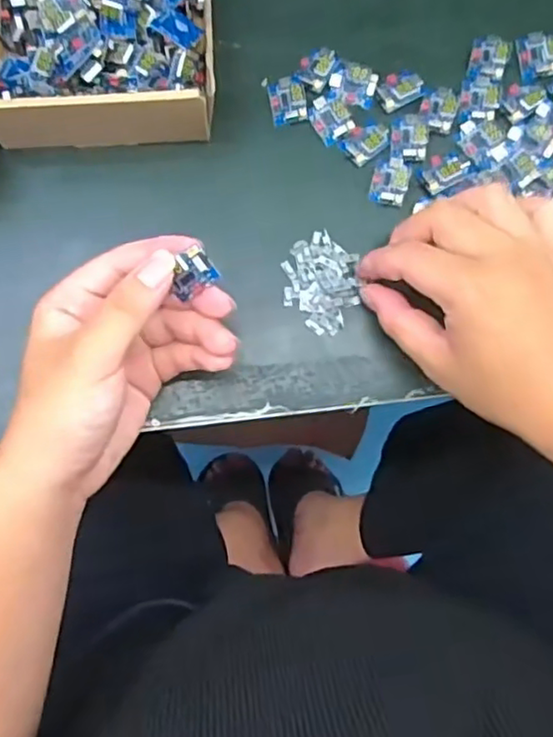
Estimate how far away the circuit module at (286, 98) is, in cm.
41.4
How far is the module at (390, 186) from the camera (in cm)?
40.1
